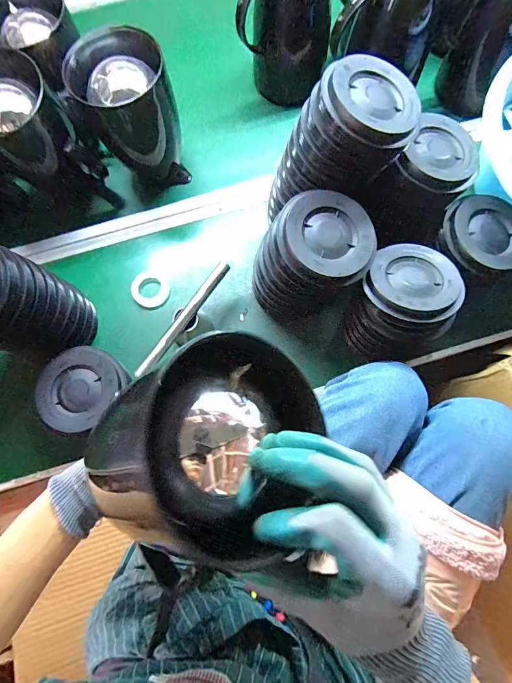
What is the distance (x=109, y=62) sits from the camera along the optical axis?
491 millimetres

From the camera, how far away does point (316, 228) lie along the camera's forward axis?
436mm

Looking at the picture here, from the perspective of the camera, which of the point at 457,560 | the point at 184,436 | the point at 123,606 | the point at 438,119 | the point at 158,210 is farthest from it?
the point at 158,210

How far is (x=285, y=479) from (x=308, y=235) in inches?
11.95

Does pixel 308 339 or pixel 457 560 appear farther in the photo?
pixel 308 339

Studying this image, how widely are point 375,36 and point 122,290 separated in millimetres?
534

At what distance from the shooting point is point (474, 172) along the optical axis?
47.4 centimetres

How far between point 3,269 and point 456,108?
76.0cm

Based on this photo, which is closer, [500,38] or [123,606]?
[123,606]

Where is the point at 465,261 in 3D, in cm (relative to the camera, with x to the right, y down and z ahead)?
(27.8, -10.6, 48.7)

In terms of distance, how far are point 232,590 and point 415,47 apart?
0.77 m

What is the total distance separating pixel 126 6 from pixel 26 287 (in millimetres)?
662

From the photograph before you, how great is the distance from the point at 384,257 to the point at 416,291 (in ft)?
0.20

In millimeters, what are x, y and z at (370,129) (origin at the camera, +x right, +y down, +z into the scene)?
(127, -237, 410)

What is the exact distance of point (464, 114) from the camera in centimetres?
64.9

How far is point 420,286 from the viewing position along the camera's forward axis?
1.483 feet

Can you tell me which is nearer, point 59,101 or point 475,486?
point 475,486

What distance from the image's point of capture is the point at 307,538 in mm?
196

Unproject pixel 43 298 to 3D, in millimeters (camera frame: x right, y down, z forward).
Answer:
(-266, -53, 461)

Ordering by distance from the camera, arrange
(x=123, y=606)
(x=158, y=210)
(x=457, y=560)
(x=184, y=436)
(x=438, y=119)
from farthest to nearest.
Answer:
(x=158, y=210) → (x=438, y=119) → (x=123, y=606) → (x=457, y=560) → (x=184, y=436)

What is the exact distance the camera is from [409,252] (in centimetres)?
47.2

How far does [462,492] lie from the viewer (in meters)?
0.38

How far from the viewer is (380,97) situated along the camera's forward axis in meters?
0.41
